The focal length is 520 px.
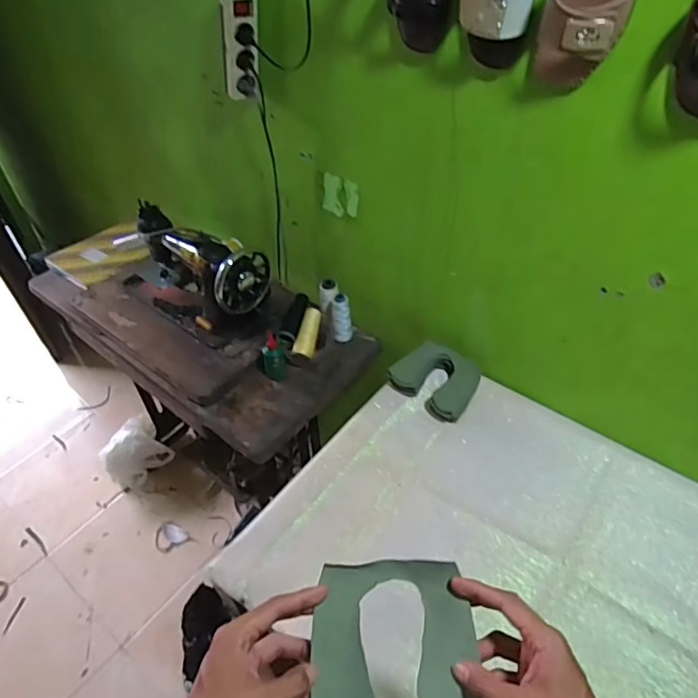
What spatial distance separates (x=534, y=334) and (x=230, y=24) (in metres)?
0.741

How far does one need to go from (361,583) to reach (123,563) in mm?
1397

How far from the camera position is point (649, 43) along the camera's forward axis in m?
0.568

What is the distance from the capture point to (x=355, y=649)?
43.0 centimetres

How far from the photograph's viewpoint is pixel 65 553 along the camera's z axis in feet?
5.311

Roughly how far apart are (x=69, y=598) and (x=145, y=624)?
0.253 metres

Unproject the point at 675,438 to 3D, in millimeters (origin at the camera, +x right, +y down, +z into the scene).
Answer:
(533, 146, 845)

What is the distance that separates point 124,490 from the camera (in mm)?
1741

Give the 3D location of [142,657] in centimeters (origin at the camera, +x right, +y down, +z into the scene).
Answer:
(-55.3, 82.5, 138.5)

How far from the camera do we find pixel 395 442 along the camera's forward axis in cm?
94.6

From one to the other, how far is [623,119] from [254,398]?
77.5 centimetres

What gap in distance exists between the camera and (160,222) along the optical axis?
1.133 metres

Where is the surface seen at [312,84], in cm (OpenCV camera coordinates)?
(-6.4, -46.1, 90.2)

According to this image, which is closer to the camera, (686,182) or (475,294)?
(686,182)

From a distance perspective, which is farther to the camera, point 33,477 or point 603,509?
point 33,477

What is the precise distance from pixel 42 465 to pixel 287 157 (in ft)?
4.798

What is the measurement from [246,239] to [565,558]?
1052 mm

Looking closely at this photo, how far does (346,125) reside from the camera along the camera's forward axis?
0.921 metres

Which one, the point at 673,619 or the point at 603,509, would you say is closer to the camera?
the point at 673,619

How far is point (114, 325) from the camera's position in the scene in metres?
1.176

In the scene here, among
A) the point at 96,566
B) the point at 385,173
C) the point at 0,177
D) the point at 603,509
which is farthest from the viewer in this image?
the point at 0,177

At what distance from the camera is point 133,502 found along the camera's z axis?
1.731 metres

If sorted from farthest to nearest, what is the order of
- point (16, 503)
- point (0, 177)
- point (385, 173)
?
point (0, 177) > point (16, 503) > point (385, 173)
